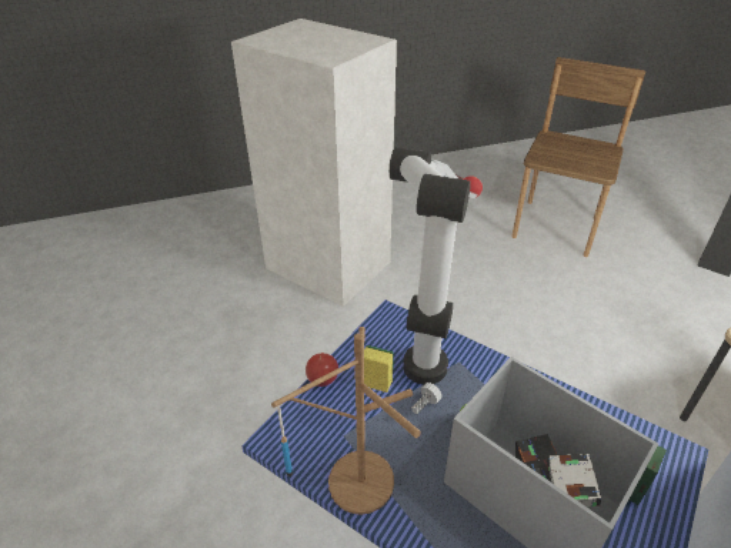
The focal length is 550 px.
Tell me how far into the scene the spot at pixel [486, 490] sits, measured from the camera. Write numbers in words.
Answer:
One thousand forty-three millimetres.
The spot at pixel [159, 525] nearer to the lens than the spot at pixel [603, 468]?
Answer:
No.
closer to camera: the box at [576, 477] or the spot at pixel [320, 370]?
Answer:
The box at [576, 477].
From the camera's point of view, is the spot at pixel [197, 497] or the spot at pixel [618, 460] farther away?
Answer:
The spot at pixel [197, 497].
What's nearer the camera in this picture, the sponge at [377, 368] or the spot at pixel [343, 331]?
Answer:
The sponge at [377, 368].
